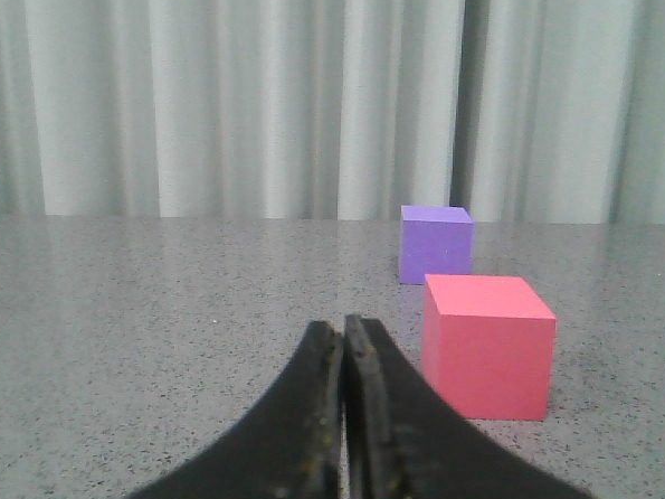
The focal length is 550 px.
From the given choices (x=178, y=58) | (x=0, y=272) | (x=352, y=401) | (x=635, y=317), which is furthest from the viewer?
(x=178, y=58)

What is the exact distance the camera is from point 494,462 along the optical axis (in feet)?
0.207

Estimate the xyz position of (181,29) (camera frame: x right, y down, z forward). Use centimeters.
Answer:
(-18.2, -26.5, 66.1)

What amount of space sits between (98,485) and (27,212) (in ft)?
1.962

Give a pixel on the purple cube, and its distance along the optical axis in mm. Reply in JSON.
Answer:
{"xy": [436, 243], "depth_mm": 481}

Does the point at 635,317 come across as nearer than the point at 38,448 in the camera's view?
No

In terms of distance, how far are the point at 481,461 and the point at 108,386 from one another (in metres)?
0.309

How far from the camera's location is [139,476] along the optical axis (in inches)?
10.10

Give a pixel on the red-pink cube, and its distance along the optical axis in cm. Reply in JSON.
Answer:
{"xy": [486, 344], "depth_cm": 28.9}

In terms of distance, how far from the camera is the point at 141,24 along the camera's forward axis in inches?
26.38

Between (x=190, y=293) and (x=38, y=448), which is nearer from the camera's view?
(x=38, y=448)

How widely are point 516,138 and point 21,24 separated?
630 millimetres

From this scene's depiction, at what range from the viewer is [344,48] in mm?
666

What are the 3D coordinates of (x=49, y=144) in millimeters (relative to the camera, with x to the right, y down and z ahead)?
(-350, -130, 686)

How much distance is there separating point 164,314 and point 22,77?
44.9 centimetres

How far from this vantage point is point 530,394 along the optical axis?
29.7 cm

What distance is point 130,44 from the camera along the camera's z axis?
684mm

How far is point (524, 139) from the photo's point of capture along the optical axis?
2.369 ft

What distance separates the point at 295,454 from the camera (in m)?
0.065
